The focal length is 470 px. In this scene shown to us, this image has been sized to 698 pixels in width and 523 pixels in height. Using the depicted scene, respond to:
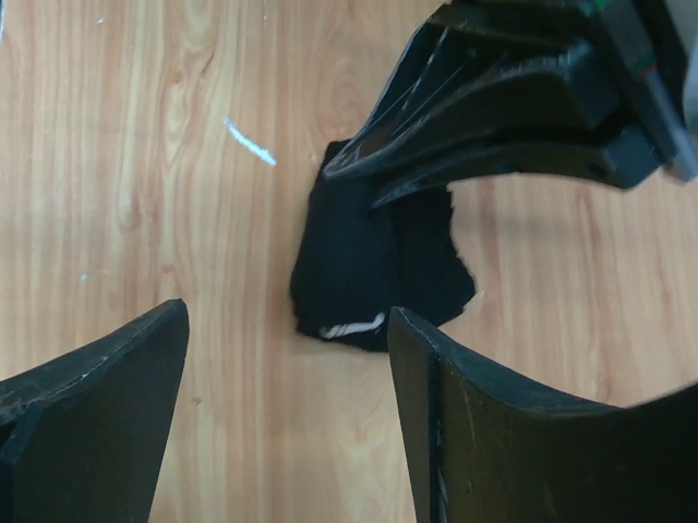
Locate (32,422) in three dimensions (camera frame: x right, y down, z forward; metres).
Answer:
(-0.045, 0.023, 0.062)

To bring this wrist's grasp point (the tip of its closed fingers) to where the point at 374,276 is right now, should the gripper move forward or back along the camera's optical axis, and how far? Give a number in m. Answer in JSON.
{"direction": "forward", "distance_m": 0.072}

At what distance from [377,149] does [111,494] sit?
0.15 m

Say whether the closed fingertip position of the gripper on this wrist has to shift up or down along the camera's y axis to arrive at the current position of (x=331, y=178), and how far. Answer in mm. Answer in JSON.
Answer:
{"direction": "up", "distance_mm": 55}

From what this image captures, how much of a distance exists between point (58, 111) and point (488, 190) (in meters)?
0.24

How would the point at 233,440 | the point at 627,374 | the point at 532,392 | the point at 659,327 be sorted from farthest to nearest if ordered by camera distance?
the point at 659,327 > the point at 627,374 > the point at 233,440 > the point at 532,392

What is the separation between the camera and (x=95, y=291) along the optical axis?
0.612 feet

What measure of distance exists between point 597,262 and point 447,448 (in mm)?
303

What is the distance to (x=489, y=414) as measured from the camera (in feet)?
0.23

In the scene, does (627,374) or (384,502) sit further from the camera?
(627,374)

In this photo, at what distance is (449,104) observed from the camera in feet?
0.53

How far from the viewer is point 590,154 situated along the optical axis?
0.472ft

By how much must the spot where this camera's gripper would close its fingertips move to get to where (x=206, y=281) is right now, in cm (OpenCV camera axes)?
(-4.5, -0.8, 6.2)

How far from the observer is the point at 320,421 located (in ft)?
0.75

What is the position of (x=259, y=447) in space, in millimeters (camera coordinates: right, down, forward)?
(-41, 85, 211)

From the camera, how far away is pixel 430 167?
7.47 inches

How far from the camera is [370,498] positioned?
0.770 feet

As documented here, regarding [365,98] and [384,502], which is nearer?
[384,502]

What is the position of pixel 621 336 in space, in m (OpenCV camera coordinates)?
(0.190, 0.053, 0.347)

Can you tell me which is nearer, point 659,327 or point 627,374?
point 627,374

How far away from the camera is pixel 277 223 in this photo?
0.760 feet

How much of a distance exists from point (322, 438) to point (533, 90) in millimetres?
174

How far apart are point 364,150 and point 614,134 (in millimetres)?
97

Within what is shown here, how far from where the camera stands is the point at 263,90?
0.784 feet

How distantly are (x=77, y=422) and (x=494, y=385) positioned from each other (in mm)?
73

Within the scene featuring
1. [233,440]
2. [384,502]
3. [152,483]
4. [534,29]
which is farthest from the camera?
[384,502]

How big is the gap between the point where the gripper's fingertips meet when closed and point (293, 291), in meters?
0.06
